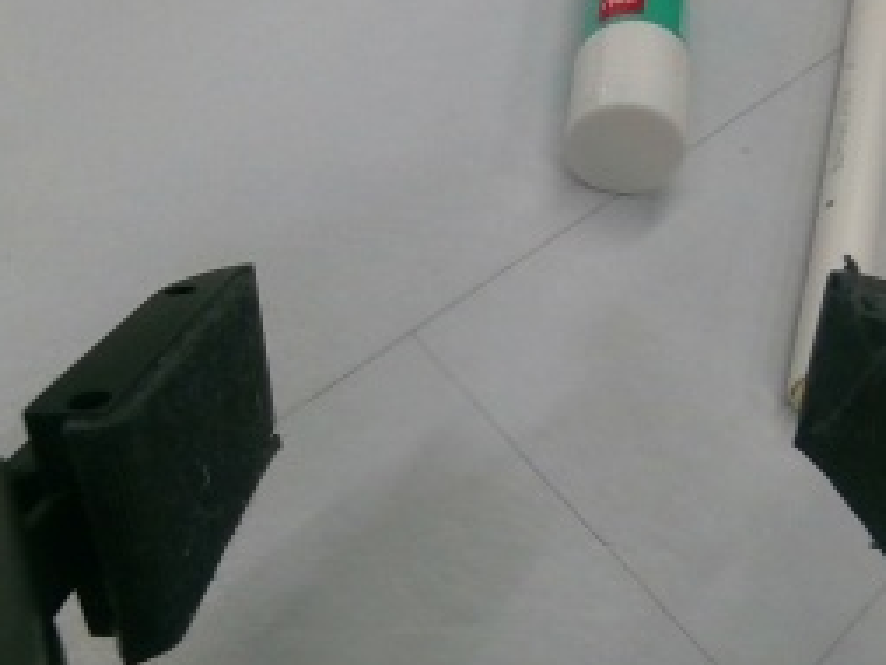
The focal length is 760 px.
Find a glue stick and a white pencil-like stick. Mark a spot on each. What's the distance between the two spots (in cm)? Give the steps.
Glue stick: pixel (628, 92), depth ≈ 15.2 cm
White pencil-like stick: pixel (845, 239), depth ≈ 15.8 cm
Gap across the image ≈ 5.4 cm
Depth gap = 15.8 - 15.2 = 0.6 cm
Total distance = √(gap across the image² + depth gap²) = √(5.4² + 0.6²) = 5.4 cm
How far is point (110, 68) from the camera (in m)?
0.176
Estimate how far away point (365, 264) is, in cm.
15.6
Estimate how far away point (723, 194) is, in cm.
17.3
